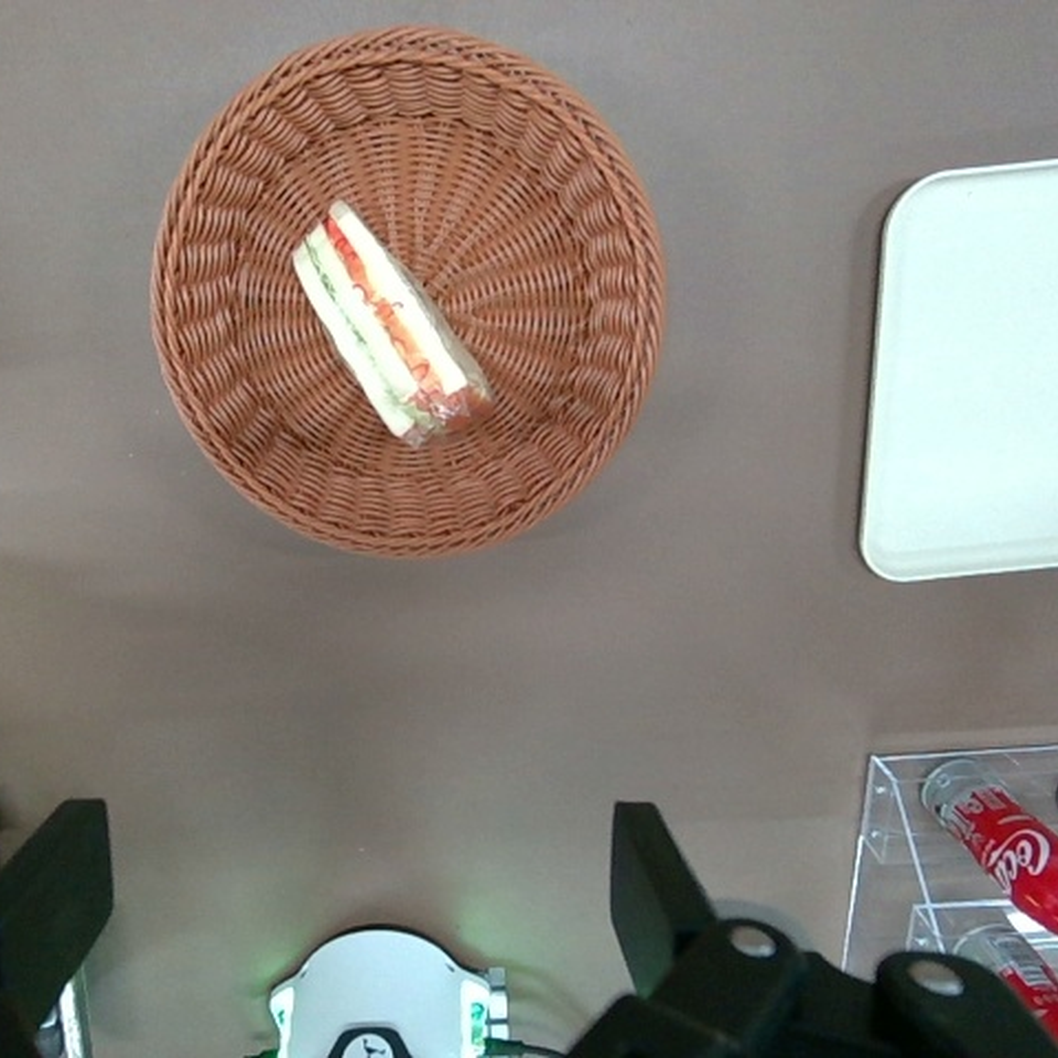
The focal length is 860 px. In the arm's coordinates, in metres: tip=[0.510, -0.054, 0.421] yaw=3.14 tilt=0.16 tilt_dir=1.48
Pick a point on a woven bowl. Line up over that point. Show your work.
Woven bowl: pixel (472, 159)
Spot straight below the gripper: (416, 415)
Error right in the image ≈ 0.036 m
Error up in the image ≈ 0.153 m
Image right, in the arm's axes = (cos(yaw), sin(yaw)) = (cos(3.14), sin(3.14)) = (-1.000, 0.002)
Image up, in the arm's axes = (-sin(yaw), cos(yaw)) = (-0.002, -1.000)
Move = error right × image right + error up × image up = 0.036 × (-1.000, 0.002) + 0.153 × (-0.002, -1.000) = (-0.036, -0.153) m
Target = tip + move = (0.510, -0.054) + (-0.036, -0.153) = (0.474, -0.207) m
Length of the move = √((-0.036)² + (-0.153)²) = 0.157 m
Lined up to begin with (within 0.02 m)? 0.157 ≥ 0.02, so no
